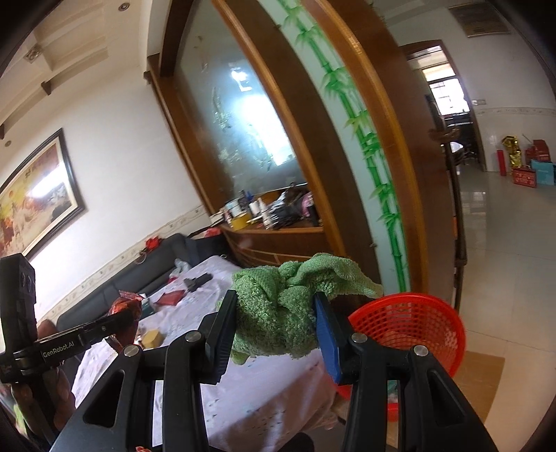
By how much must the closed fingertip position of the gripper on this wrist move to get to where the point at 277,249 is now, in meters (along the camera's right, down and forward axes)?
(0.013, -0.002, 0.744)

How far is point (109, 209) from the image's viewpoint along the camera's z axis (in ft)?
5.348

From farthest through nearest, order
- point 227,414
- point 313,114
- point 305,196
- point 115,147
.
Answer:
point 115,147, point 305,196, point 313,114, point 227,414

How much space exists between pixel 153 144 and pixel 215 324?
90.74 inches

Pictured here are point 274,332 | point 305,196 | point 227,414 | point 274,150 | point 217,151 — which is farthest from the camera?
point 217,151

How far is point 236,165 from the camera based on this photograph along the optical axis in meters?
1.188

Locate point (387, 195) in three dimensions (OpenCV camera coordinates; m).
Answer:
(0.316, -0.126, 0.523)

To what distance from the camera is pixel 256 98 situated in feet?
2.350

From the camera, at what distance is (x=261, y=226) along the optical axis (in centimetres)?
91.2

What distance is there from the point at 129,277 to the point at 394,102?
209.7 cm

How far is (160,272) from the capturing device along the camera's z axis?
67.24 inches

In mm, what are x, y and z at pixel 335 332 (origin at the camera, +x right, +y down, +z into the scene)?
(24, 36, 75)

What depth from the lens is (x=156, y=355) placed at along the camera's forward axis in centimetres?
6.5

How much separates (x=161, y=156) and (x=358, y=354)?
7.548 ft

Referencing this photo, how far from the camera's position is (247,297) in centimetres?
10.9

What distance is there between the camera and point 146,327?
679 millimetres

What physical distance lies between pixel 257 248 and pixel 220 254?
78.7cm

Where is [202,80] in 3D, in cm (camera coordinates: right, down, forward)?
(-42.1, -94.6, 94.1)

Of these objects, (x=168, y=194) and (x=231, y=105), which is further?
(x=168, y=194)

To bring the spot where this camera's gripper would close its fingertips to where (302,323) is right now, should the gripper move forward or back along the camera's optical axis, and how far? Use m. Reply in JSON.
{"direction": "back", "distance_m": 0.030}

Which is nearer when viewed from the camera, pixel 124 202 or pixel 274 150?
pixel 274 150

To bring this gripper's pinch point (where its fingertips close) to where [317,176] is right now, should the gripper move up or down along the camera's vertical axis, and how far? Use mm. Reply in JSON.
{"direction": "up", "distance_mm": 201}

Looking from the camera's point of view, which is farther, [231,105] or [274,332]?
[231,105]

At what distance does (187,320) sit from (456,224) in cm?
105.2

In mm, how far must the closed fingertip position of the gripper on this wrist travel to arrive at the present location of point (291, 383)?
273

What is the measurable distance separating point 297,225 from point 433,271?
0.458m

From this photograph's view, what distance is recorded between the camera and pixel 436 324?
0.859 ft
